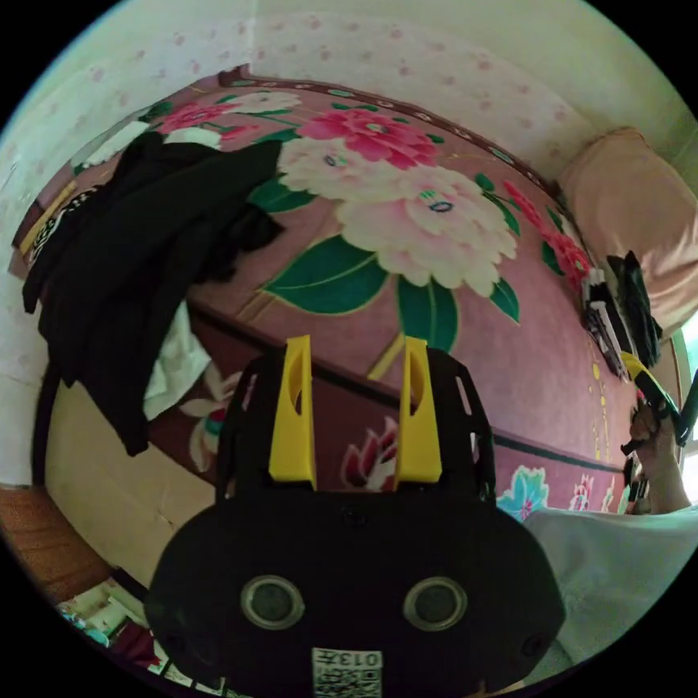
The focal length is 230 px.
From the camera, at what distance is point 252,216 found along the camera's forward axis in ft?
1.252

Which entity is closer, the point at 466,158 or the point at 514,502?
the point at 514,502

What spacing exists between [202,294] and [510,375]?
59.4 centimetres

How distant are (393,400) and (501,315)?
33.9cm

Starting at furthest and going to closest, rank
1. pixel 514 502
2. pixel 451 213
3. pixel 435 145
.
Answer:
pixel 435 145 → pixel 451 213 → pixel 514 502

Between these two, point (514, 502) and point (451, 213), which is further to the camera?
point (451, 213)

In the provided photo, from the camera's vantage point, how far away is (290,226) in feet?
1.337

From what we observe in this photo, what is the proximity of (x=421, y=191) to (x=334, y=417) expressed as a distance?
0.654 m

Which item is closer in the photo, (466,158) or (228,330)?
(228,330)

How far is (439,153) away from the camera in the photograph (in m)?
0.720

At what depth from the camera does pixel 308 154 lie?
52.7cm

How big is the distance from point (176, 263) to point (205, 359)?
15.2 cm

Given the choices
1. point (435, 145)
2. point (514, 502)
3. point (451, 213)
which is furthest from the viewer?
point (435, 145)

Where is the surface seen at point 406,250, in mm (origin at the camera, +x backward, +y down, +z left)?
(-443, -210, -122)

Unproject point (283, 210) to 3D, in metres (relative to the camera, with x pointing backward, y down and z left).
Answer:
(-0.421, -0.296, 0.144)

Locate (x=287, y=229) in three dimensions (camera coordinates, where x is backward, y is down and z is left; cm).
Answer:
(-40.3, -23.7, 12.5)

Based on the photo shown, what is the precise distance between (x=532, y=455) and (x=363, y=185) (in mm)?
756

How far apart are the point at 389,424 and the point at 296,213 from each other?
0.446 meters

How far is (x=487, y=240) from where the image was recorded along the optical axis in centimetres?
53.2

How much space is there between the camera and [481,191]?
2.142 feet

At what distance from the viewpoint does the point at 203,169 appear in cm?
21.7

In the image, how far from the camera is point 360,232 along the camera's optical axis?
0.436 m

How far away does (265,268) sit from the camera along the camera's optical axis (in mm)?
364
